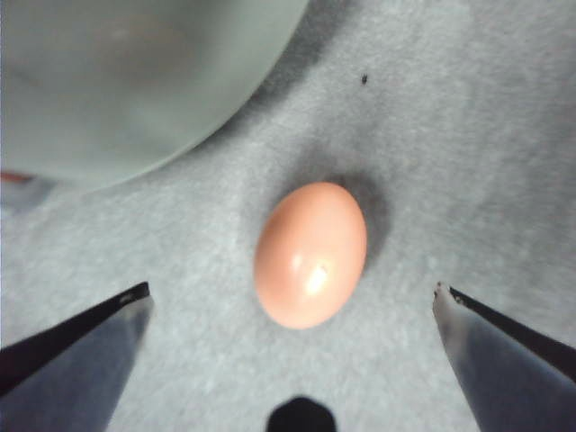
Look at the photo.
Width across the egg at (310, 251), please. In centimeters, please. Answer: About 4 centimeters.
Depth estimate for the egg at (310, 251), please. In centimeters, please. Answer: About 15 centimeters.
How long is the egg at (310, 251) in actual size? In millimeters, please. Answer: About 59 millimeters.
